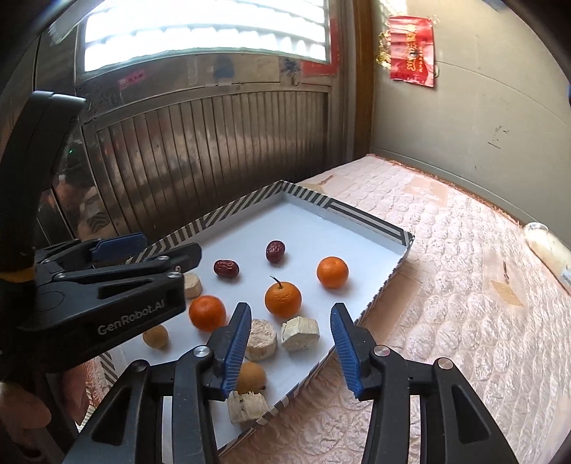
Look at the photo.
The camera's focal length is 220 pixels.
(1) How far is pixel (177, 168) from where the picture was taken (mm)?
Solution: 340 millimetres
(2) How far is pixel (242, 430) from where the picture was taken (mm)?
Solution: 119 millimetres
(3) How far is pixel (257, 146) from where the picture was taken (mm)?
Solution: 453 millimetres
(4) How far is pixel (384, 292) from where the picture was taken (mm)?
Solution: 214 millimetres
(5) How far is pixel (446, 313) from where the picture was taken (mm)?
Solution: 186 millimetres
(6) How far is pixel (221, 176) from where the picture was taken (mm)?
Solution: 422 millimetres
